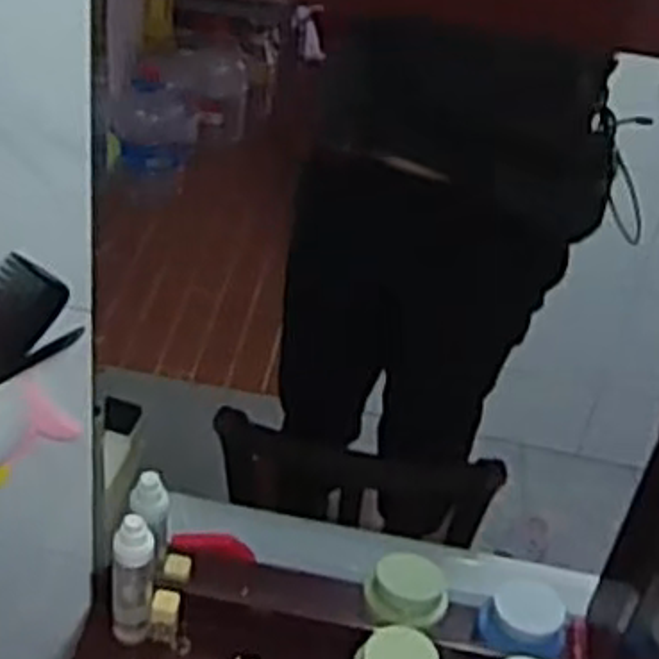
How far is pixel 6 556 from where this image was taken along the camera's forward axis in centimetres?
122.4

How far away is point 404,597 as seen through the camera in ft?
3.637

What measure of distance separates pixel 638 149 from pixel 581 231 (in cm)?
141.2

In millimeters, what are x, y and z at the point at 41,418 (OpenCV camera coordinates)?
(-250, 78, 967)

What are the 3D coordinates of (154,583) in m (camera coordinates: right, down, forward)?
(-0.171, 0.248, 1.088)

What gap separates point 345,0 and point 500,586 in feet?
1.931

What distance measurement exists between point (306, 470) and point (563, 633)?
0.740 m

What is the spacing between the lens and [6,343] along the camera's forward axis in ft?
3.008

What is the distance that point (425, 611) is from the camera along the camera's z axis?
110.5 centimetres

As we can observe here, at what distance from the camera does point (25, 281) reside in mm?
896

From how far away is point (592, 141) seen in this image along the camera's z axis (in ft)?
4.573

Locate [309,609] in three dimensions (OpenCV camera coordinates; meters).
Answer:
(-0.021, 0.291, 1.160)

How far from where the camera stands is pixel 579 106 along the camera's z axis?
4.391ft

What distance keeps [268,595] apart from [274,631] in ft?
0.164

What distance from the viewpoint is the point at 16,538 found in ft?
4.025

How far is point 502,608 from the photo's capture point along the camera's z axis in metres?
1.114
